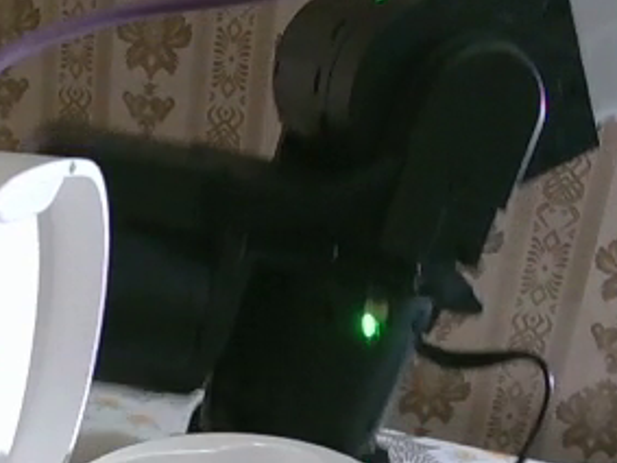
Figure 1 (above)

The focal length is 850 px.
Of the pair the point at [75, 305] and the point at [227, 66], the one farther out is the point at [227, 66].
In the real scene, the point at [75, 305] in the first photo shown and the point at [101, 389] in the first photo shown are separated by 0.612 meters, point to point.
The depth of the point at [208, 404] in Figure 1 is 0.261 meters.
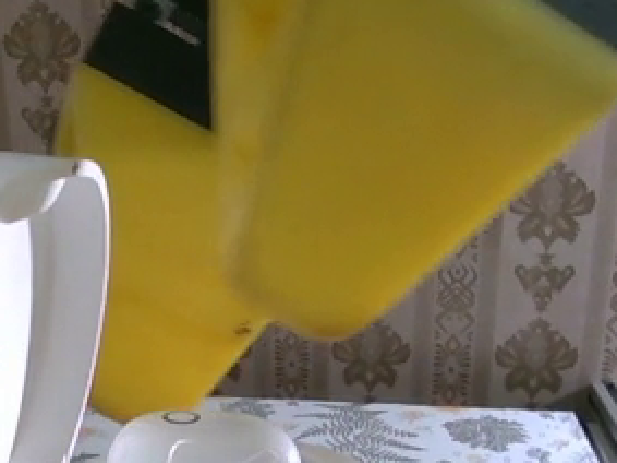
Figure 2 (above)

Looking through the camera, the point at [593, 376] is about 0.754 meters away.
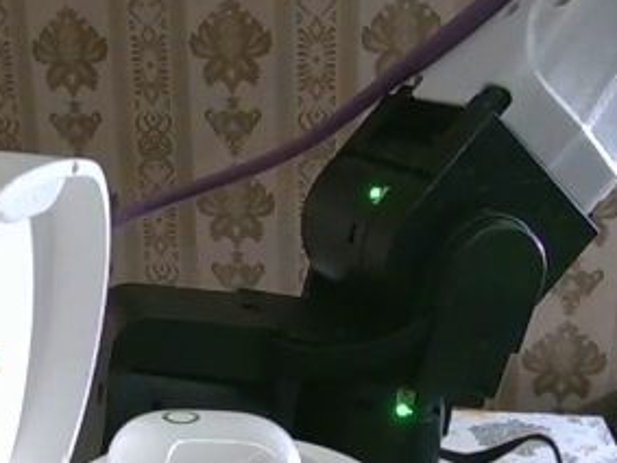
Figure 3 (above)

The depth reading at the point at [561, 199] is 0.270 meters.
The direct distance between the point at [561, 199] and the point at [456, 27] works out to 0.070 meters.
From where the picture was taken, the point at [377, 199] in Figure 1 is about 0.208 meters away.
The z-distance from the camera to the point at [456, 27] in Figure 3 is 0.297 meters.
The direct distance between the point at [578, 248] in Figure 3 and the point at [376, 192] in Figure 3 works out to 0.065 meters.
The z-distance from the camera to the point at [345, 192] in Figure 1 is 0.214 meters.
